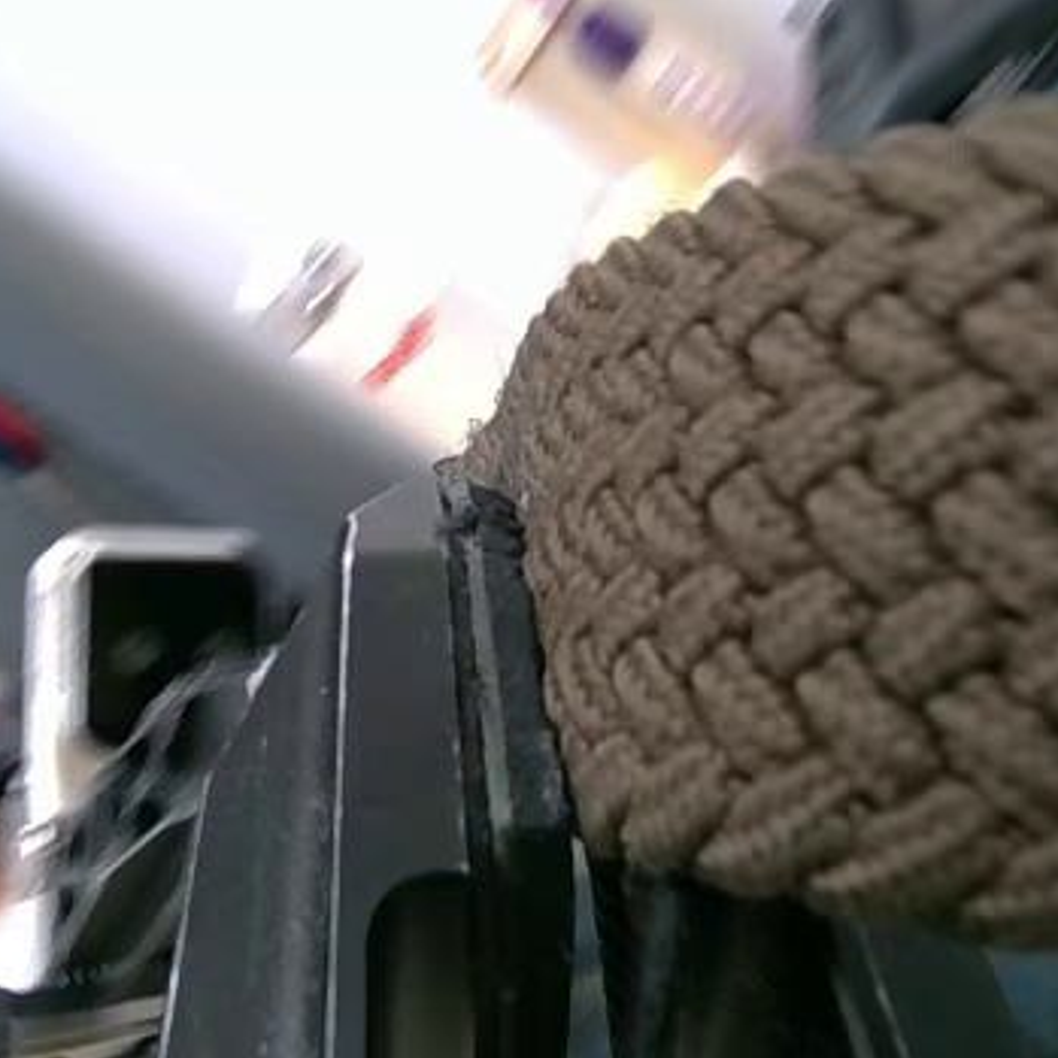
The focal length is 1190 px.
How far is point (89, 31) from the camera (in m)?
0.840
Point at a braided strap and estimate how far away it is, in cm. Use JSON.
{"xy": [968, 477], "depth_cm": 5.3}
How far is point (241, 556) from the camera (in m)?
0.242
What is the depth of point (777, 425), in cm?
5.7
